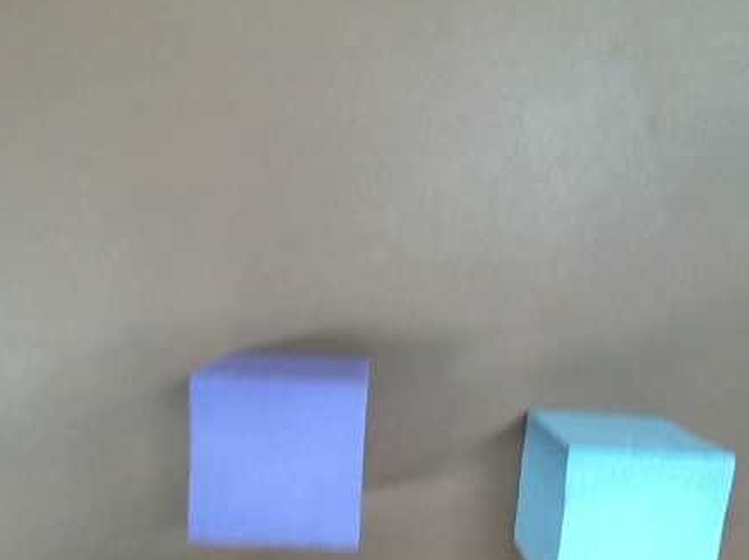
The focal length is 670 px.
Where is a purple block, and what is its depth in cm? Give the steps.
Pixel: (278, 417)
Opposite edges: (191, 447), (362, 454)
Apparent span = √((362 − 191)² + (454 − 447)²) = 171 px
Actual span ≈ 5.9 cm
Distance = focal length × actual span ÷ apparent span = 670 × 5.9 ÷ 171 = 23.1 cm
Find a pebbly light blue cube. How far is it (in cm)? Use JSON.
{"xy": [624, 494], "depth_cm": 23.2}
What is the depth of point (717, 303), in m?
0.280
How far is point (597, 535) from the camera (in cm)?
23.5
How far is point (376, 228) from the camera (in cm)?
27.3
